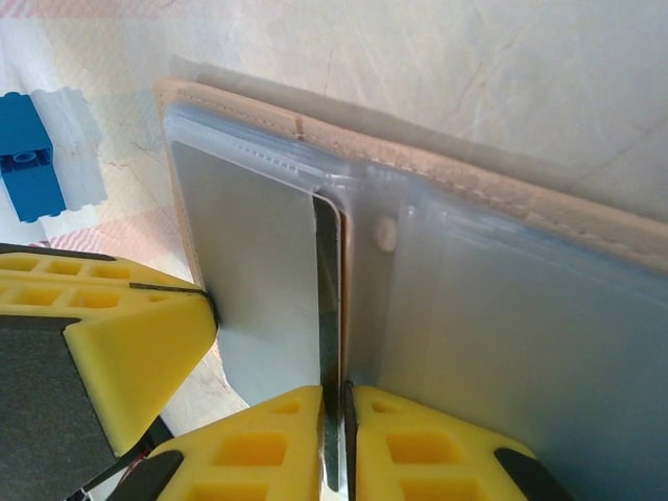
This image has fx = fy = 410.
**Suppose the image is rotated so its left edge becomes the top edge. Would the blue brick at pixel (30, 157) be below or above the thin dark grey credit card at pixel (326, 291)?**
above

**If a function returns true when its first argument is farther from the camera, does `check(the blue brick at pixel (30, 157), the thin dark grey credit card at pixel (326, 291))` return true?**
yes

**Cutting a taut straight cable from the camera to each object, which object, the thin dark grey credit card at pixel (326, 291) or the blue brick at pixel (30, 157), gets the shorter cable?**
the thin dark grey credit card

**If x-coordinates increased from the right edge toward the left edge, would the blue brick at pixel (30, 157) have a lower x-coordinate than the thin dark grey credit card at pixel (326, 291)?**
no

**If the photo were a map with north at the top, would the thin dark grey credit card at pixel (326, 291) be south of the blue brick at pixel (30, 157)?**
yes

